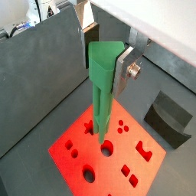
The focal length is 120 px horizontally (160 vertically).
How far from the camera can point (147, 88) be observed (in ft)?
1.620

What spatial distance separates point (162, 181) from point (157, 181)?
13mm

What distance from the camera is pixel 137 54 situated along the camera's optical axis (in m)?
0.108

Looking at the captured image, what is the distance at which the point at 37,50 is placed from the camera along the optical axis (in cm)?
30.6

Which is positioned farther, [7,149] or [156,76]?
[156,76]

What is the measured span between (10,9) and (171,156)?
0.955 meters

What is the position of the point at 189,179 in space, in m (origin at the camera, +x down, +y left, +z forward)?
(0.175, -0.272, 0.345)

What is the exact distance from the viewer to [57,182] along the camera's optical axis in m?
0.329

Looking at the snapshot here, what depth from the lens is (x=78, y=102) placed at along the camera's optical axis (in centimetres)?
45.0

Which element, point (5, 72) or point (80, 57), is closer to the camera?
point (5, 72)

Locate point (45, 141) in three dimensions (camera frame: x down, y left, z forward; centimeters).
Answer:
(10.3, 15.9, 37.9)

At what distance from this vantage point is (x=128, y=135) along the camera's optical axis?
1.139 ft

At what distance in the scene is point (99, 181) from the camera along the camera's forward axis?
0.290 meters

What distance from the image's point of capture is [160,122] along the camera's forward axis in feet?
1.238

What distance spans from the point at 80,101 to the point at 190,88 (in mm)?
456

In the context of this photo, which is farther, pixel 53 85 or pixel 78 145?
pixel 53 85

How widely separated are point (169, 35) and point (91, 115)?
32.0 cm
